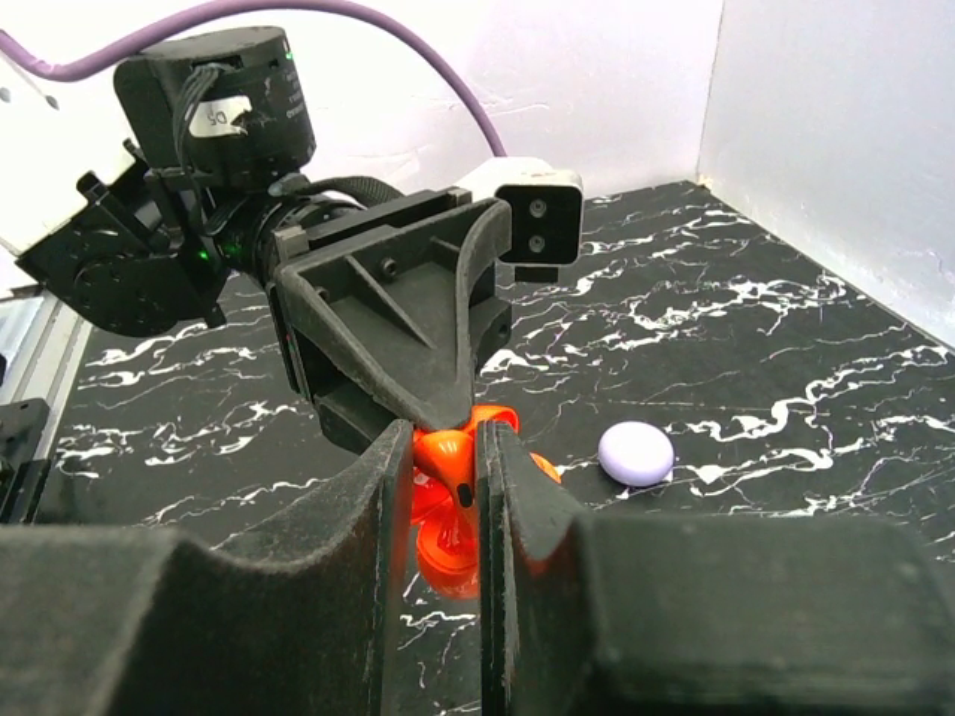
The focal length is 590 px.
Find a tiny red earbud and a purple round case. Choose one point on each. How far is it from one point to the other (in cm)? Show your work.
Tiny red earbud: pixel (460, 448), depth ≈ 14.3 cm
Purple round case: pixel (636, 452), depth ≈ 38.8 cm
Gap across the image ≈ 11.5 cm
Depth gap = 38.8 − 14.3 = 24.5 cm
Total distance = √(gap across the image² + depth gap²) = √(11.5² + 24.5²) = 27.1 cm
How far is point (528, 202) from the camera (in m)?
0.273
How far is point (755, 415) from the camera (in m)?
0.434
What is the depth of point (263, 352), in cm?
52.9
